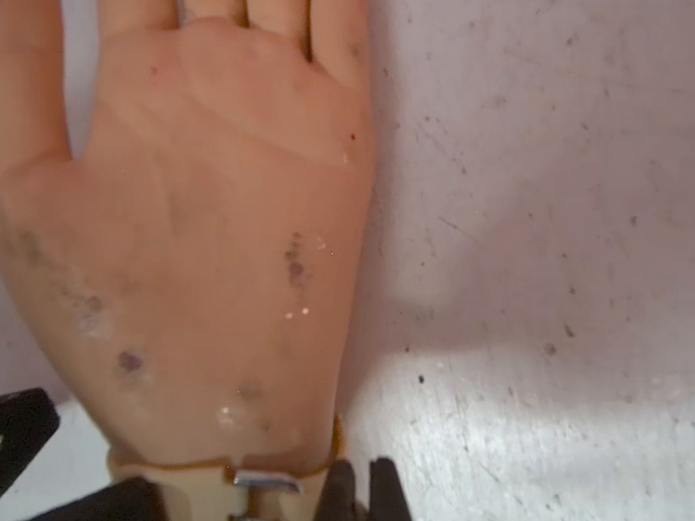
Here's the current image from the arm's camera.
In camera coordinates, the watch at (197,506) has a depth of 11.3 centimeters.
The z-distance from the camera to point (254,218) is 10.6 centimeters.
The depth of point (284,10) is 10.9 centimeters.
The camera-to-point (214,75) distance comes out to 10.6 centimeters.
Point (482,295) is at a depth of 12.4 centimeters.
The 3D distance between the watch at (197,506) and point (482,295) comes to 7.9 centimeters.
